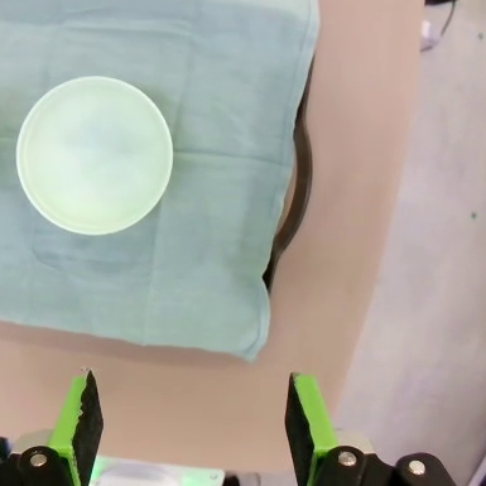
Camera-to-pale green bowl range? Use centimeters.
~33.6 centimetres
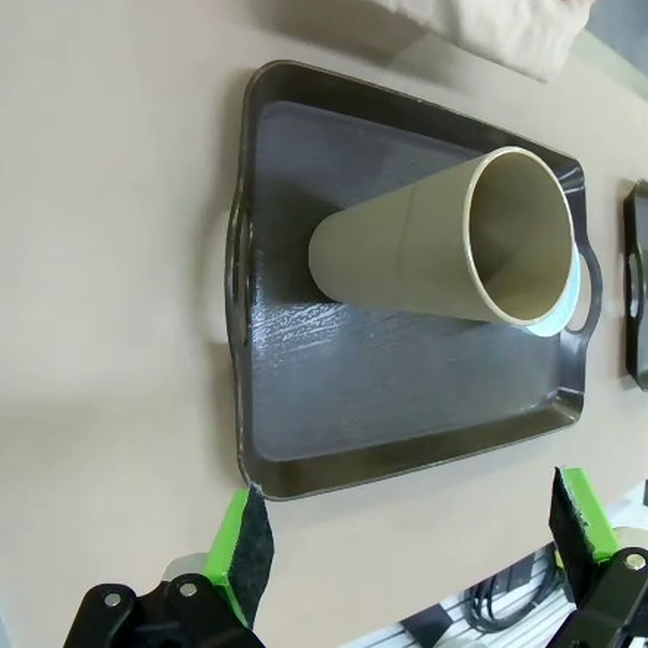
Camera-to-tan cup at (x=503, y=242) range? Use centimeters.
~30.5 centimetres
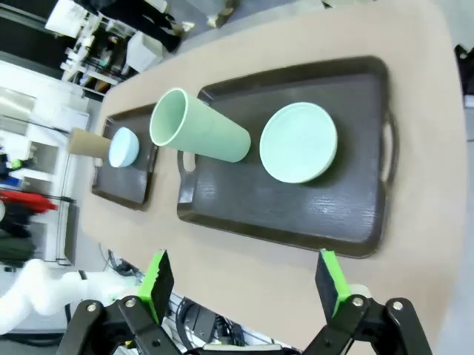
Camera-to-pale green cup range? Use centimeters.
~34.9 centimetres
